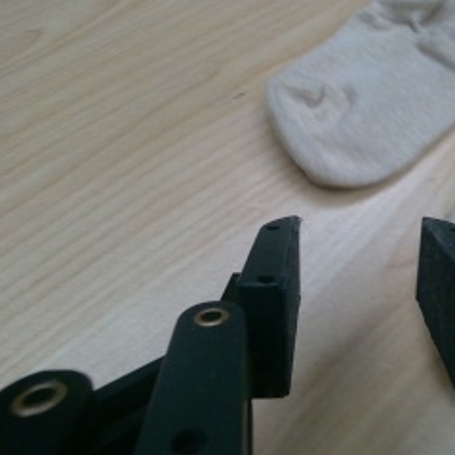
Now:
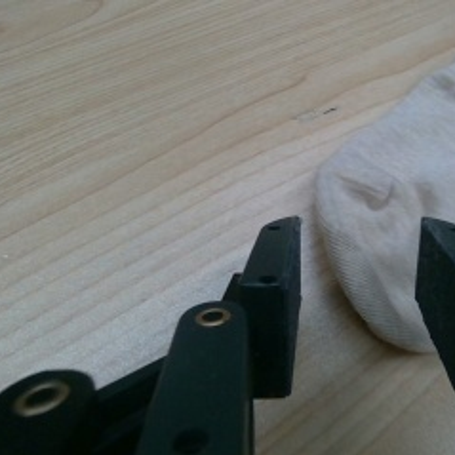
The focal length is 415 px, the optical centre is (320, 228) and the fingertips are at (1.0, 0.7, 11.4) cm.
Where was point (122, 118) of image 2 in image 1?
[66, 126]
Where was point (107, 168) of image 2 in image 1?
[57, 167]
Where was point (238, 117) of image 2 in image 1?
[162, 111]
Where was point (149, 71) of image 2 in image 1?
[85, 84]
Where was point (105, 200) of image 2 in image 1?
[57, 192]
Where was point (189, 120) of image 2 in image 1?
[121, 120]
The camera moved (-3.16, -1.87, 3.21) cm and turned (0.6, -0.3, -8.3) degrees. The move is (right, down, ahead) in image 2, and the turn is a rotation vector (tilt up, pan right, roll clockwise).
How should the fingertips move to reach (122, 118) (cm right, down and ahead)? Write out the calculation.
In image 1: (66, 126)
Lens distortion: small
Without the rotation = (66, 126) rotated by (-0.6, 0.3, 8.3) degrees = (87, 96)
Parallax in x = 87 - 122 = -35 px
Pixels from centre = 87 - 320 = -233 px
Depth = (focal length · move right - pixels from centre · move ahead) / parallax = (415 · (-3.16) - (-233) · 3.21) / (-35) = (-1311.4 - (-747.93)) / (-35) = -563.47 / (-35) = 16.1 cm
Right of the camera = (x - centre x) · depth / focal length = (122 - 320) · 16.1 / 415 = -7.7 cm
Down from the camera = (y - centre y) · depth / focal length = (118 - 228) · 16.1 / 415 = -4.3 cm
Offset = (right, down, depth) - fingertips = (-7.7, -4.3, 16.1) - (1.0, 0.7, 11.4) = (-8.7, -5.0, 4.7) cm
Is that point where the fingertips would close? no
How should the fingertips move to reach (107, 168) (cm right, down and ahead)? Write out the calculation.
In image 1: (57, 167)
Lens distortion: small
Without the rotation = (57, 167) rotated by (-0.6, 0.3, 8.3) degrees = (72, 135)
Parallax in x = 72 - 107 = -35 px
Pixels from centre = 72 - 320 = -248 px
Depth = (focal length · move right - pixels from centre · move ahead) / parallax = (415 · (-3.16) - (-248) · 3.21) / (-35) = (-1311.4 - (-796.08)) / (-35) = -515.32 / (-35) = 14.7 cm
Right of the camera = (x - centre x) · depth / focal length = (107 - 320) · 14.7 / 415 = -7.5 cm
Down from the camera = (y - centre y) · depth / focal length = (168 - 228) · 14.7 / 415 = -2.1 cm
Offset = (right, down, depth) - fingertips = (-7.5, -2.1, 14.7) - (1.0, 0.7, 11.4) = (-8.5, -2.8, 3.3) cm
Is that point where the fingertips would close? no
